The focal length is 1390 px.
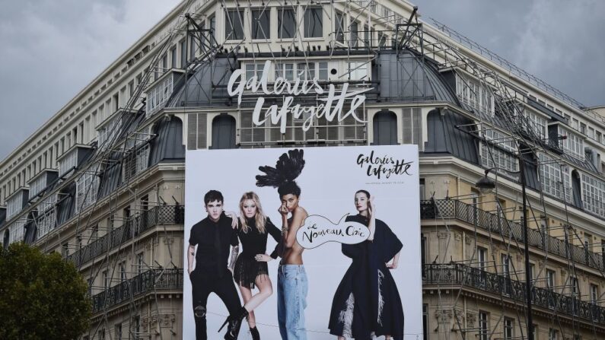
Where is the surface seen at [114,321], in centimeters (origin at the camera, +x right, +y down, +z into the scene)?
(-1017, 819, 7531)

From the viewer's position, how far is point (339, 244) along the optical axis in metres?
68.6

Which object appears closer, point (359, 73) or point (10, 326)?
point (10, 326)

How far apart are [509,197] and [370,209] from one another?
1031 cm

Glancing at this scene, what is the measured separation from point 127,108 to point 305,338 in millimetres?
19094

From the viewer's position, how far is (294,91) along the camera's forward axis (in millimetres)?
72062

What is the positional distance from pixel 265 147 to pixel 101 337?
1492 centimetres

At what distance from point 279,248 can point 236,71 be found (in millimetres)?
9999

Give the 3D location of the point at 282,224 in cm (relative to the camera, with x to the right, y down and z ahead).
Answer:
(-98, 273, 6931)

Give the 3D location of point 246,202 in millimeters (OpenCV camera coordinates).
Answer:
(-2787, 1642, 69875)

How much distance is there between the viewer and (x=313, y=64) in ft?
242

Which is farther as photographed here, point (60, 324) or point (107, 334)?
point (107, 334)

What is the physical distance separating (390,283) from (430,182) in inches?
262

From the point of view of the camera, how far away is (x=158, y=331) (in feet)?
230

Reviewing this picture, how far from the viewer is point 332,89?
71438 mm

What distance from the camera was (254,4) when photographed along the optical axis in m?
79.7

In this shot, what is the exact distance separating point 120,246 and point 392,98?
54.7ft

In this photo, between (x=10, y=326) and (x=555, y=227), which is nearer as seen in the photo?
(x=10, y=326)

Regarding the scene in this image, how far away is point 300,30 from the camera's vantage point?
79250mm

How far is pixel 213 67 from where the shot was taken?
7550cm

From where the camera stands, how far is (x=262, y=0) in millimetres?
79438
